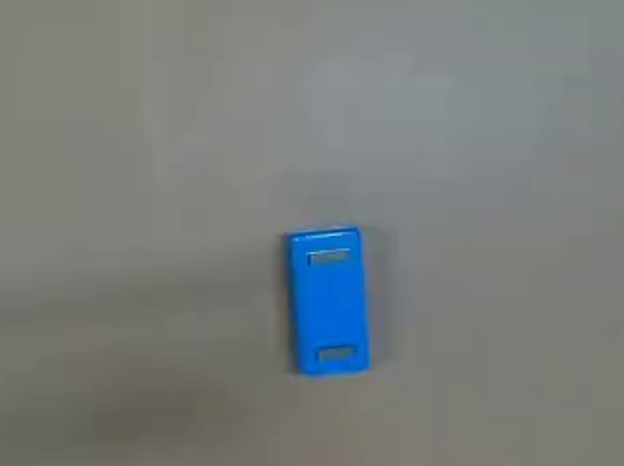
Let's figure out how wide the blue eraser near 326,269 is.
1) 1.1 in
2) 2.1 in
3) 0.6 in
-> 2)
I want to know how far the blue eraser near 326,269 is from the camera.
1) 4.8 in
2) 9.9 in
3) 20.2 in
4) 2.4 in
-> 3)
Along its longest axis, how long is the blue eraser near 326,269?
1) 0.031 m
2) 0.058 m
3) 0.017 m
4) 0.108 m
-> 4)
